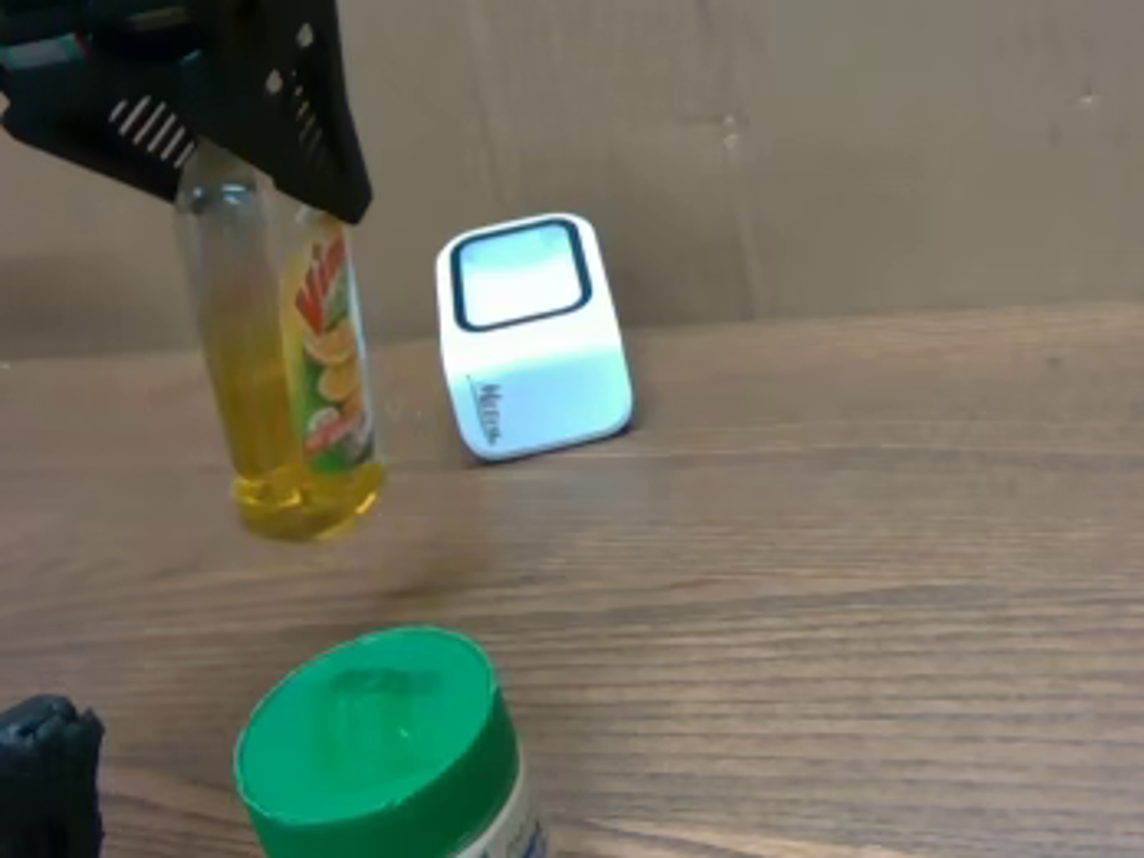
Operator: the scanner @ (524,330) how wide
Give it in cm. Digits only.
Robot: 9.0
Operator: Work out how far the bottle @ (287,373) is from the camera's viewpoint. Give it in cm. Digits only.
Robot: 34.4
